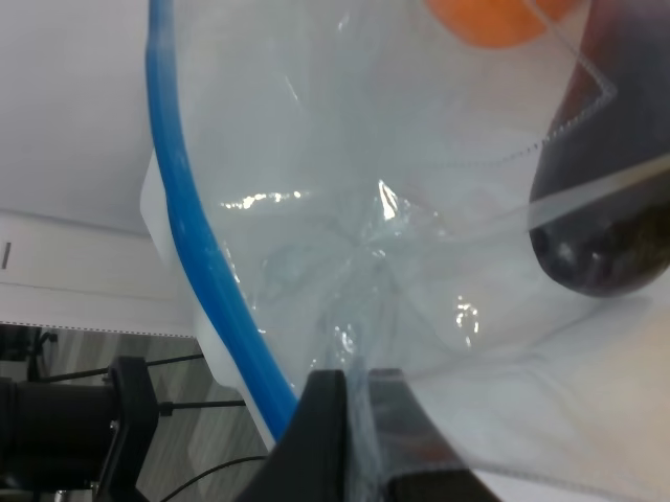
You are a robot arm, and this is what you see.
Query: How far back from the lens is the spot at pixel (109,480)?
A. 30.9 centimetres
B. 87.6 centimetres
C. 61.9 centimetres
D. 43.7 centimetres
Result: C. 61.9 centimetres
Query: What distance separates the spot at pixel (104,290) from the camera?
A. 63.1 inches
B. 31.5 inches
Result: A. 63.1 inches
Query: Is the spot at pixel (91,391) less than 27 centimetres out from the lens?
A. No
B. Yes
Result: A. No
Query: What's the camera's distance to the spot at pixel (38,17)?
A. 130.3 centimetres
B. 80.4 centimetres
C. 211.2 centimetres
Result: B. 80.4 centimetres
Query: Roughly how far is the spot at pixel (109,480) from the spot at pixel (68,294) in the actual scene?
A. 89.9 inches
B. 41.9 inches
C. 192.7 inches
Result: B. 41.9 inches
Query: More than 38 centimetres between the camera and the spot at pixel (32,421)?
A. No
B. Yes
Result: B. Yes
